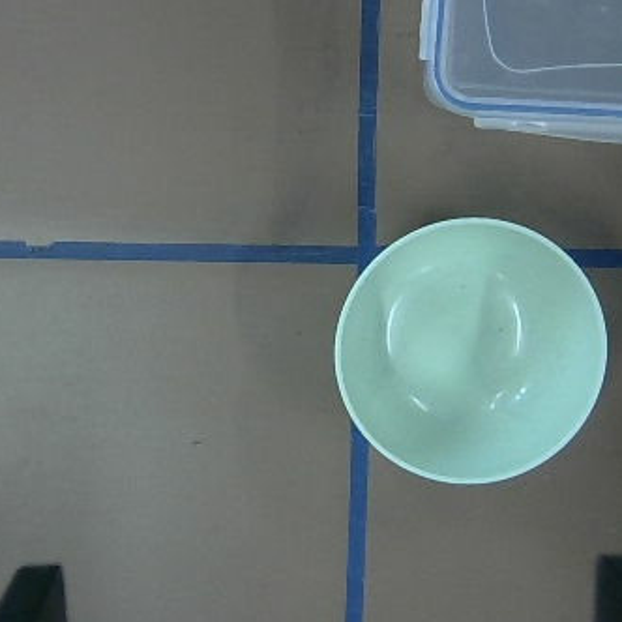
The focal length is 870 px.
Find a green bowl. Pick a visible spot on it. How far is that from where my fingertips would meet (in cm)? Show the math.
Where the fingertips would meet: at (326, 585), depth: about 16.0 cm
Green bowl: at (471, 332), depth: about 47.6 cm
Ahead = object depth - fingertip depth = 47.6 - 16.0 = 31.6 cm
Right of the fingertips: about 10.1 cm
Down from the fingertips: about -2.0 cm
Total distance = sqrt(ahead^2 + right^2 + down^2) = sqrt(31.6^2 + 10.1^2 + (-2.0)^2) = 33.2 cm
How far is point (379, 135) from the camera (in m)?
0.473
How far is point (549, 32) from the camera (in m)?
0.397
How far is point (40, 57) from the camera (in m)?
0.473
